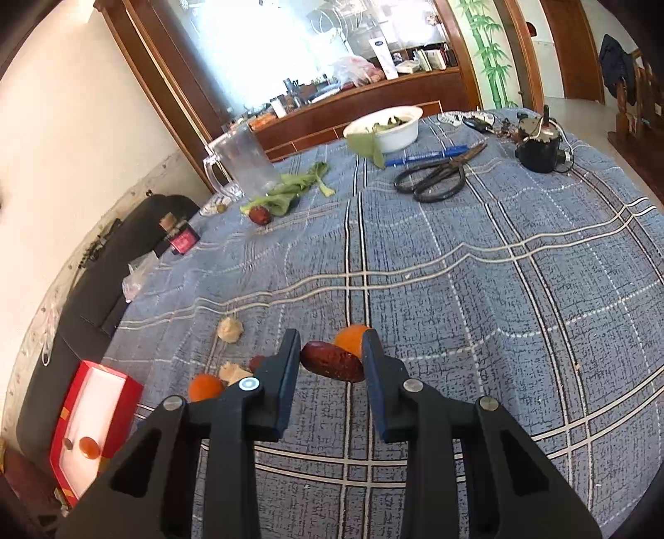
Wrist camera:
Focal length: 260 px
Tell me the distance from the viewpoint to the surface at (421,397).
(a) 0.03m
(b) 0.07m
b
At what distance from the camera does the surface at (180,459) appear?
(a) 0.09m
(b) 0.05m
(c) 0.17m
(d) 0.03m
b
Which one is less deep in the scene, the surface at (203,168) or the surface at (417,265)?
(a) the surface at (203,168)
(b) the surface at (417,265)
b
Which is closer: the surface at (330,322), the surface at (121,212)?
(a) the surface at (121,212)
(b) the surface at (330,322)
b
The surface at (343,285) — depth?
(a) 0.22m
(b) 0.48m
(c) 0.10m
a
